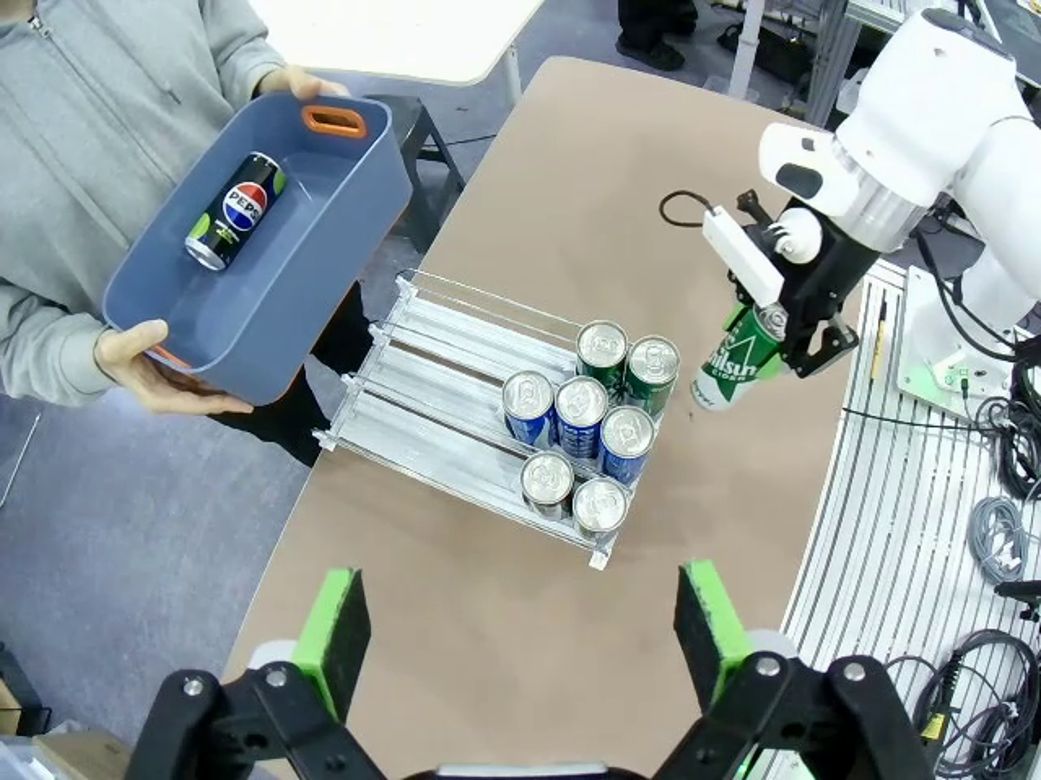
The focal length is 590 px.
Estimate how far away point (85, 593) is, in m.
1.541
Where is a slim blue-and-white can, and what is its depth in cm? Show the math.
Position in the image: (526, 390)
Edges: (505, 409), (553, 409)
Apparent span = 553 − 505 = 48 px
Physical span ≈ 4.7 cm
Distance = focal length × physical span ÷ apparent span = 590 × 4.7 ÷ 48 = 57.8 cm
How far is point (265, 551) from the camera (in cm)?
156.1
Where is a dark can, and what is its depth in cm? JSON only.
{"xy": [222, 231], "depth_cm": 52.7}
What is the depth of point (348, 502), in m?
0.688
